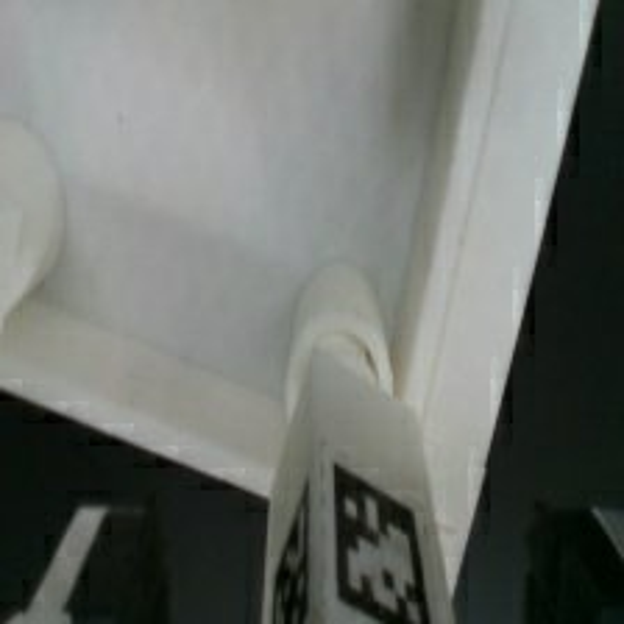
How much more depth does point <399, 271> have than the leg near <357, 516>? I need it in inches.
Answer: 2.5in more distance.
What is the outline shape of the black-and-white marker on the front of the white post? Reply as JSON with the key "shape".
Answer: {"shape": "square"}
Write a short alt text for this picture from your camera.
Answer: White post with printed markers at a white panel's corner
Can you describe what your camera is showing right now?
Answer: I see a white panel with raised edges, set against a dark background. A white post with black-and-white square markers on its sides stands at one corner, and another rounded white piece is partly visible at the left edge. Parts of what look like gripper fingers show at the bottom corners.
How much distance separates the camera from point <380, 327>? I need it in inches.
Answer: It's about 5.4in away.
